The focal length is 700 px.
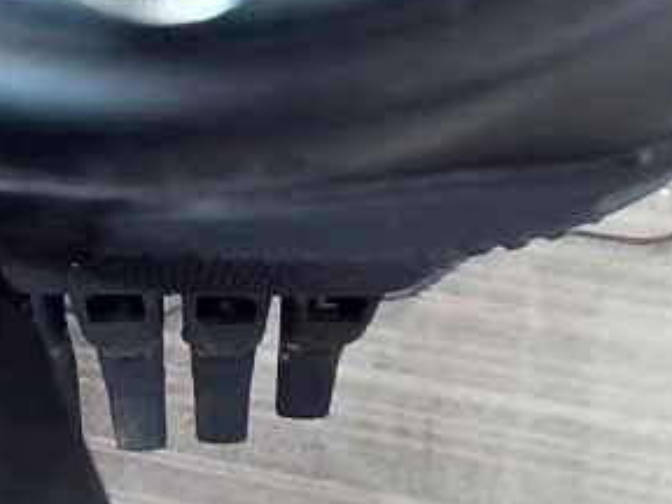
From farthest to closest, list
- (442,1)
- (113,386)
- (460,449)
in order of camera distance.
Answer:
1. (460,449)
2. (113,386)
3. (442,1)

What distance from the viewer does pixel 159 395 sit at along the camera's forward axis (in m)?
0.152

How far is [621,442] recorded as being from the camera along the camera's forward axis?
633mm

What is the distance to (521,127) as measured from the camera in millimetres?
63

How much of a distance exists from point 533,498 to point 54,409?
24.00 inches

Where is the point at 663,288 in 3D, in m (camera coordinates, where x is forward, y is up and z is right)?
(0.685, -0.037, 0.284)

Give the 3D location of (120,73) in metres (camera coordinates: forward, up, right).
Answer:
(0.048, 0.012, -0.015)

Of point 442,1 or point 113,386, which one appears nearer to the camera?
point 442,1

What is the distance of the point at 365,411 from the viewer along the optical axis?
0.618m

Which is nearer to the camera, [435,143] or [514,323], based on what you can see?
[435,143]

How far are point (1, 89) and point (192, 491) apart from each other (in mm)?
584

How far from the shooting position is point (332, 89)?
54 millimetres

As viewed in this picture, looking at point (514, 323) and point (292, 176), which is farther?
point (514, 323)

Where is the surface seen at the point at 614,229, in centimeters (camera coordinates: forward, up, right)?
(70.1, 1.5, 24.6)

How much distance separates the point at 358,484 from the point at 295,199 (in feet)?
1.866

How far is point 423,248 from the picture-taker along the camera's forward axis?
3.01 inches

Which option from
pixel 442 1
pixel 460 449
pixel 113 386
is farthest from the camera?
pixel 460 449

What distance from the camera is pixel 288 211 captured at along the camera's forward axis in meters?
0.065

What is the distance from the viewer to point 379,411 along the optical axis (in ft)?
2.031

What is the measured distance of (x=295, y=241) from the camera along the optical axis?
0.072 metres

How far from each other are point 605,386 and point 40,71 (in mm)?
664
